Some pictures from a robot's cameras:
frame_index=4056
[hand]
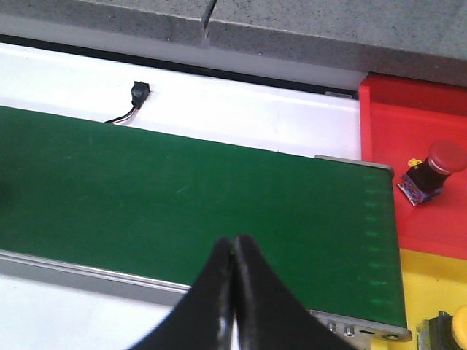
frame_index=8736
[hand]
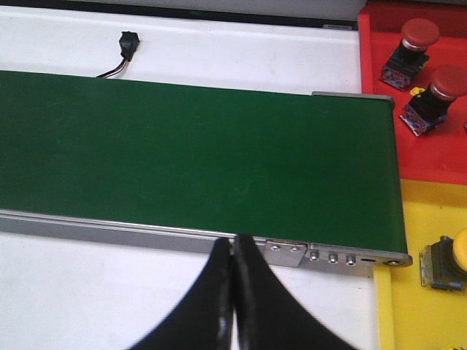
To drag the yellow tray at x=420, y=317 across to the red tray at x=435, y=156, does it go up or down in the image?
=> up
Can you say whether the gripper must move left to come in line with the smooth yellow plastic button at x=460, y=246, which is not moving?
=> No
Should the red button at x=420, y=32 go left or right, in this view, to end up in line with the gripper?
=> left
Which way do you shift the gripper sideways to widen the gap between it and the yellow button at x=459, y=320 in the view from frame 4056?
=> left
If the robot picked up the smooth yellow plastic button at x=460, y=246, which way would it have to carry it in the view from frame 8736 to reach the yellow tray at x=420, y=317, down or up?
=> down
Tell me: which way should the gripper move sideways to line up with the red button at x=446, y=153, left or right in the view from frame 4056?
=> right
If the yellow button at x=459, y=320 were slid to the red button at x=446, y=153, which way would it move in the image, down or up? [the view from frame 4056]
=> up
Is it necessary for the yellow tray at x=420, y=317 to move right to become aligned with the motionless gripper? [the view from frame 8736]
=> No
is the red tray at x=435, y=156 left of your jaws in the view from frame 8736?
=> No
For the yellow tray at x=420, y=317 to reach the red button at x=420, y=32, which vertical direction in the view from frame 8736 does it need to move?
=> up
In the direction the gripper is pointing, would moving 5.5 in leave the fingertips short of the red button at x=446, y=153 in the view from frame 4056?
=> Yes
